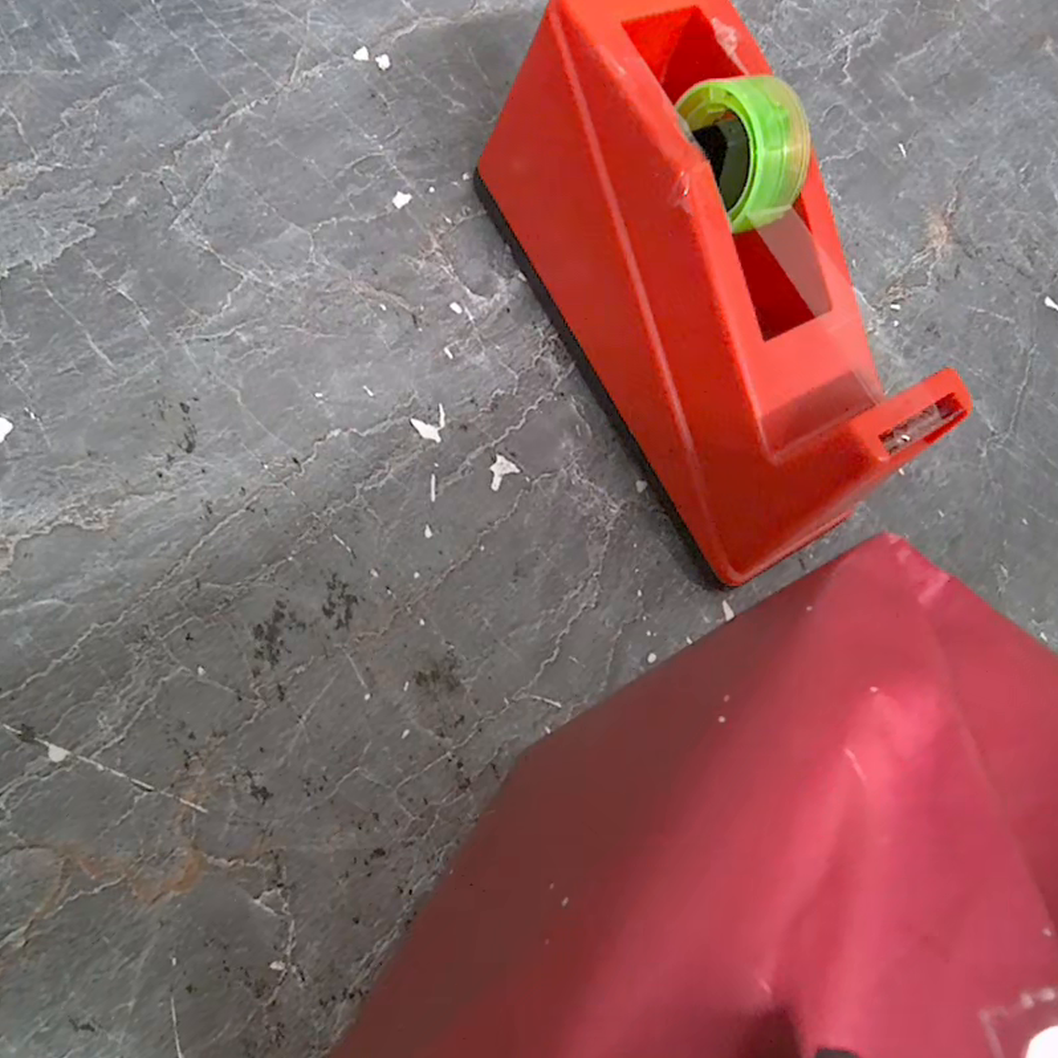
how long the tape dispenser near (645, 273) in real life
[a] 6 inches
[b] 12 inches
[a]
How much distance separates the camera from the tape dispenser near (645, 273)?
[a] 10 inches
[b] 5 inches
[a]
